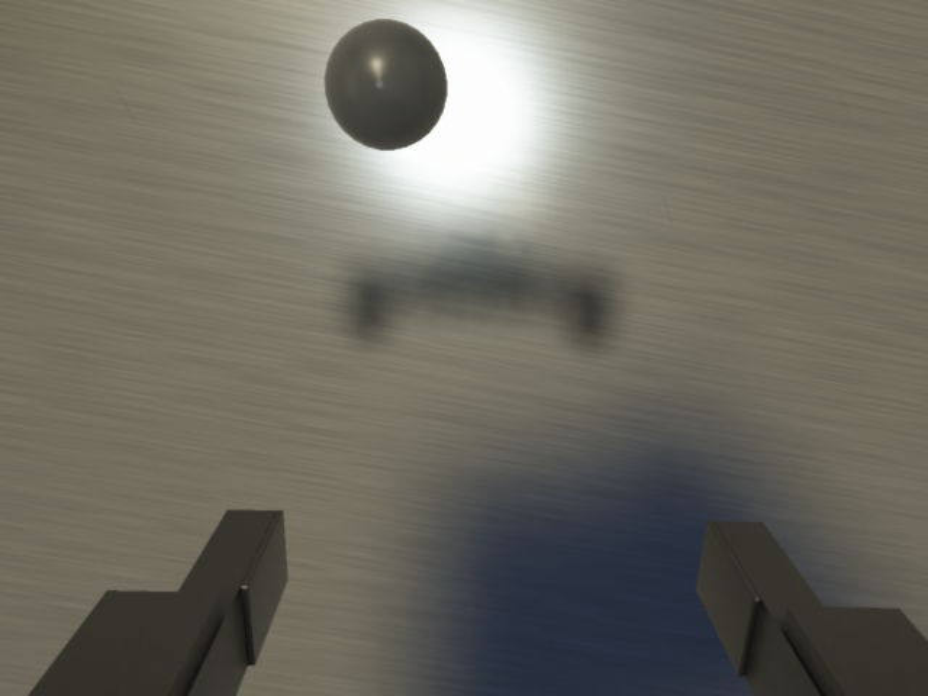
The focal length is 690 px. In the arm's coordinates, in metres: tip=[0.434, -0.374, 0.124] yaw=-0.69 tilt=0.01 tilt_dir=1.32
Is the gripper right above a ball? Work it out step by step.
Ball: pixel (386, 84)
Where the gripper would land: (484, 397)
Error right in the picture ≈ -0.034 m
Error up in the picture ≈ 0.115 m
Picture right, in the arm's axes = (cos(yaw), sin(yaw)) = (cos(-0.69), sin(-0.69)) = (0.771, -0.637)
Picture up, in the arm's axes = (-sin(yaw), cos(yaw)) = (0.637, 0.771)
Move = error right * picture right + error up * picture up = -0.034 * (0.771, -0.637) + 0.115 * (0.637, 0.771) = (0.047, 0.110) m
Target = tip + move = (0.434, -0.374) + (0.047, 0.110) = (0.481, -0.264) m
Length of the move = sqrt(0.047^2 + 0.110^2) = 0.120 m
Lined up (within 0.02 m)? 0.120 >= 0.02, so no
